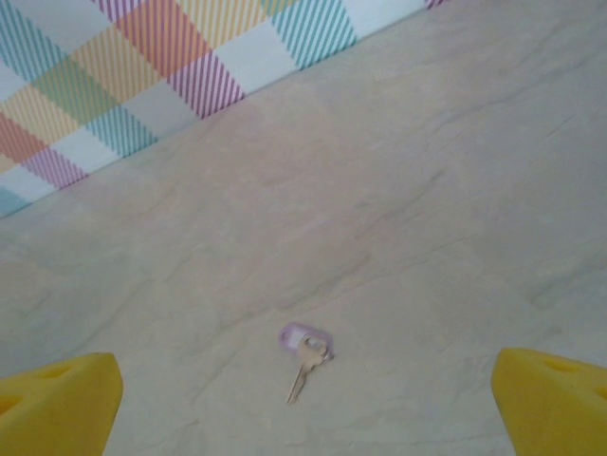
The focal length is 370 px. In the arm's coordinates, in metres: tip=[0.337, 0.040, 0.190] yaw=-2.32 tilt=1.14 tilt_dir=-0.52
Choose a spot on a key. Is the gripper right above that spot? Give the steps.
Key: at (313, 353)
Spot straight below the gripper: (438, 444)
Error right in the image ≈ -0.080 m
Error up in the image ≈ 0.067 m
Image right, in the arm's axes = (cos(yaw), sin(yaw)) = (cos(-2.32), sin(-2.32)) = (-0.681, -0.732)
Image up, in the arm's axes = (-sin(yaw), cos(yaw)) = (0.732, -0.681)
Move = error right · image right + error up · image up = -0.080 · (-0.681, -0.732) + 0.067 · (0.732, -0.681) = (0.104, 0.013) m
Target = tip + move = (0.337, 0.040) + (0.104, 0.013) = (0.441, 0.053) m
Distance to move = √(0.104² + 0.013²) = 0.105 m
Lined up (within 0.02 m)? 0.105 ≥ 0.02, so no
